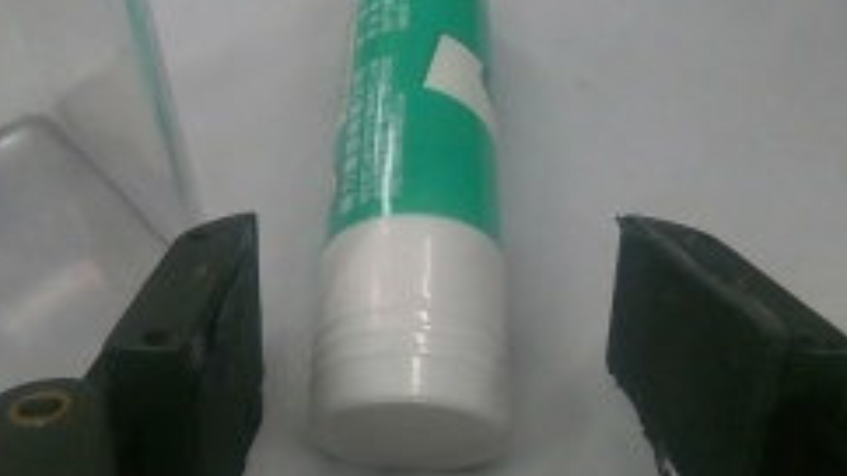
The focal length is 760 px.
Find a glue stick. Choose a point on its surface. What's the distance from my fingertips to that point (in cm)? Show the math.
Where the fingertips would meet: at (427, 275), depth ≈ 11.2 cm
Glue stick: at (407, 400), depth ≈ 8.7 cm
Forward = object depth - fingertip depth = 8.7 - 11.2 = -2.5 cm
Right of the fingertips ≈ -0.4 cm
Down from the fingertips ≈ 1.4 cm
Total distance = √(forward² + right² + down²) = √((-2.5)² + (-0.4)² + 1.4²) = 2.9 cm
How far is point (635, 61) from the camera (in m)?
0.150
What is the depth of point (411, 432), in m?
0.094
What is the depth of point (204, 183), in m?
0.134
